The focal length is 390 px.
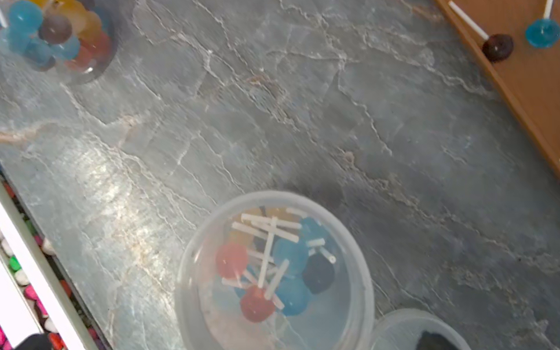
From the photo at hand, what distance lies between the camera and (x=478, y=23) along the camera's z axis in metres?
0.23

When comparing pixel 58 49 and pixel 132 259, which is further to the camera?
pixel 132 259

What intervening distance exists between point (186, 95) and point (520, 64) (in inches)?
7.46

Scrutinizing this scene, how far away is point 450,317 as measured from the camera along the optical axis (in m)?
0.23

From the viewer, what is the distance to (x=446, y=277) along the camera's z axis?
23.0cm

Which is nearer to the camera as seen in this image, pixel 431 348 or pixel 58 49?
pixel 431 348

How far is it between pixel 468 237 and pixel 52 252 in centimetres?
24.2

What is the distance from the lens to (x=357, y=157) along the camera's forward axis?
231mm

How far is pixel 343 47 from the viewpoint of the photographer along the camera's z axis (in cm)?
23.3

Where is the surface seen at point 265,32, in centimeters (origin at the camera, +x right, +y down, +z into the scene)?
(-1.0, -8.2, 23.3)

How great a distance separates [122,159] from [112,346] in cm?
10.4

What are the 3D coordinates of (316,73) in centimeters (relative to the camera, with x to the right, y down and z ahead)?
(2.0, -5.7, 23.2)

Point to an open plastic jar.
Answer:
(273,300)

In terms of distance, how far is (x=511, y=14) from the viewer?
230 mm

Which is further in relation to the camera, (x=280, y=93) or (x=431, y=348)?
(x=280, y=93)

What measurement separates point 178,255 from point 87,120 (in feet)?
0.32

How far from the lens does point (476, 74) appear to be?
232mm

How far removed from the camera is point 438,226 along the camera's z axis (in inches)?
9.07
